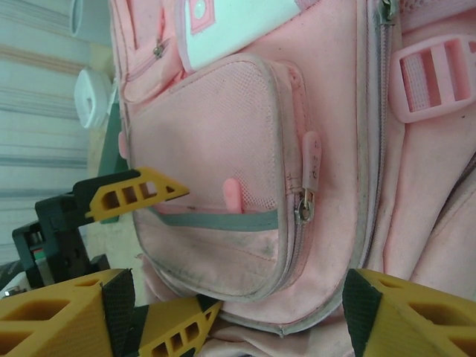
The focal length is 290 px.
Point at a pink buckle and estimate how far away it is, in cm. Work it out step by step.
Position in the image: (433, 71)
Edges: (432, 38), (432, 117)
Span in the image = 117 - 38 = 79 px
True span ≈ 3.3 cm
Depth = focal length · true span / span in the image = 290 · 3.3 / 79 = 12.1 cm
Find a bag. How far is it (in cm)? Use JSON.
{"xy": [278, 129], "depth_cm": 14.6}
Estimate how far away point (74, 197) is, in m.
0.171
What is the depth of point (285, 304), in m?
0.170
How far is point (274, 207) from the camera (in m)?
0.152
